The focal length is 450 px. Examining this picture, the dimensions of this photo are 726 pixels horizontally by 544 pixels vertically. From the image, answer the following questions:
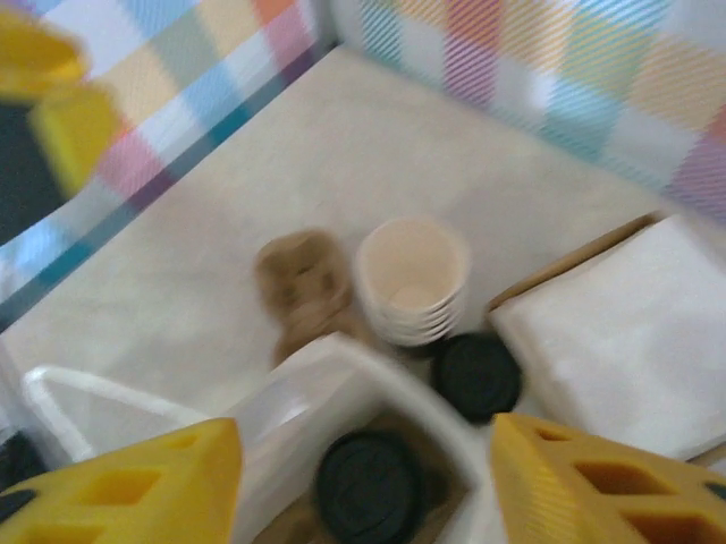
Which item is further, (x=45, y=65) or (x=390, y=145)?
(x=390, y=145)

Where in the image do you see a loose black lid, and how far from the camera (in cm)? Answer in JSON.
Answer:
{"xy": [477, 377], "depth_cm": 41.7}

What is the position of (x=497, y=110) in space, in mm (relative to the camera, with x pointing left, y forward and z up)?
(-211, 669, 246)

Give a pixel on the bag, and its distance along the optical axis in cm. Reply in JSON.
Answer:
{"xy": [306, 391], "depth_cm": 27.7}

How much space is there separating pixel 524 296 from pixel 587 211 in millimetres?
166

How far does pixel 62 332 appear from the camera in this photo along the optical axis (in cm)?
60.7

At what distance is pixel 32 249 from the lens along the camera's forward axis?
0.650 metres

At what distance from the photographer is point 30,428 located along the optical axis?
0.540m

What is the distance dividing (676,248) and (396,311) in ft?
1.036

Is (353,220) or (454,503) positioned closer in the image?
(454,503)

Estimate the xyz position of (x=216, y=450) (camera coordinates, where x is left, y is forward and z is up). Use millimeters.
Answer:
(25, 79, -32)

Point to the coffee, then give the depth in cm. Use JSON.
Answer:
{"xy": [369, 486], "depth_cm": 32.3}

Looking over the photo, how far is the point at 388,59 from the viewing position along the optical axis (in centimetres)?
75.9

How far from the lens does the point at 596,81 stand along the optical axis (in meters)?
0.525

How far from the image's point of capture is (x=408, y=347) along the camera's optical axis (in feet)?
1.430

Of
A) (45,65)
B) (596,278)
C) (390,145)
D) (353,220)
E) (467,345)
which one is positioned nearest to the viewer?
(45,65)

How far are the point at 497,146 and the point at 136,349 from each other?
55.7cm

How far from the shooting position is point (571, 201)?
563mm

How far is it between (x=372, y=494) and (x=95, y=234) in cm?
62.5

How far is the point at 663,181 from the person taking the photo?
557 mm
